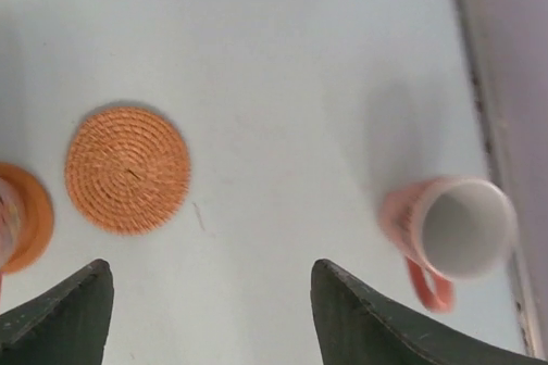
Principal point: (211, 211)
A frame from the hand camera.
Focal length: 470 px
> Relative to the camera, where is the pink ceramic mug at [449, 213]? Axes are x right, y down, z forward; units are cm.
17.5, 0.2, 34.3
